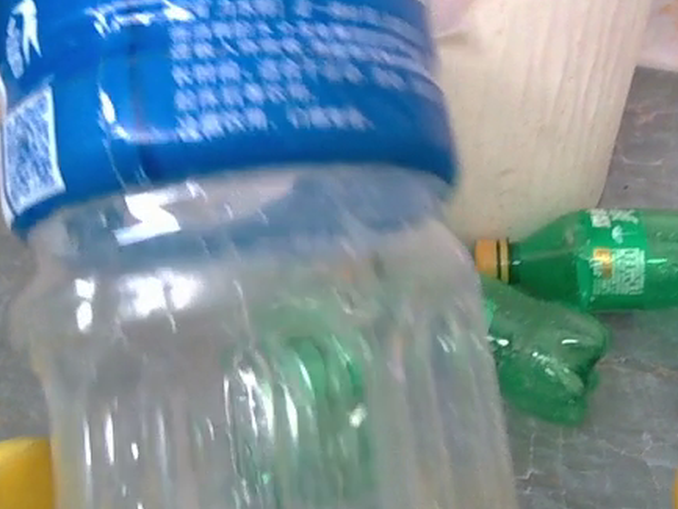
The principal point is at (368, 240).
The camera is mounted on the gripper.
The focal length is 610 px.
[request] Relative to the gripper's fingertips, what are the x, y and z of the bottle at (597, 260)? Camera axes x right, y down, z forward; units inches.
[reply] (5.0, -0.9, 9.7)
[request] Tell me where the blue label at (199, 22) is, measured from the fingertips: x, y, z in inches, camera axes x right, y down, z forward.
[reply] (-0.7, -2.3, -1.2)
